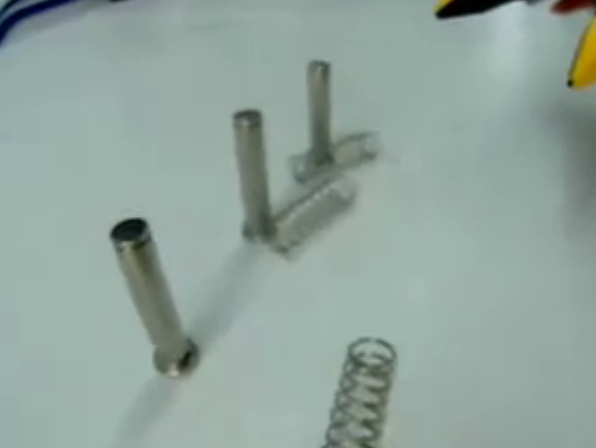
- camera-to-tabletop at (566, 306) minus camera-to-spring at (356, 408) in mm?
- Roughly 25 millimetres
- So how much further back is the spot at (209, 24) than the spot at (407, 57), then in mm?
- Roughly 185 millimetres
- Which of the two, the spot at (272, 98) or the spot at (489, 274), is further from the camera?
- The spot at (272, 98)
- what is distance of the spot at (261, 278) to the camera
Use mm.
- Roughly 186 millimetres
